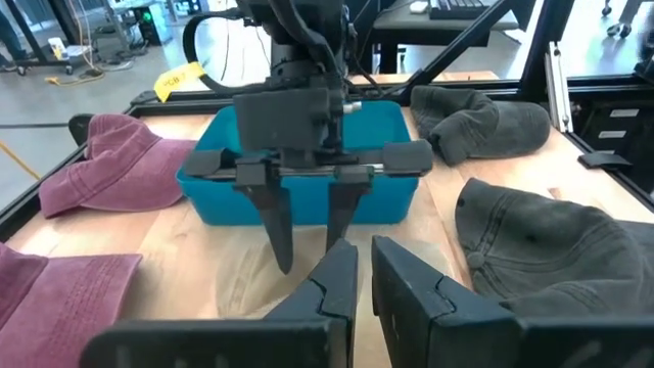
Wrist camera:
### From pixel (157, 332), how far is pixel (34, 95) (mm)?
4185 mm

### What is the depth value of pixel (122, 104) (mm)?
2821 mm

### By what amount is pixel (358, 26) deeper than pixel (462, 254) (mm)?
550 mm

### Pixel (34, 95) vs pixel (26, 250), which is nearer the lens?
pixel (26, 250)

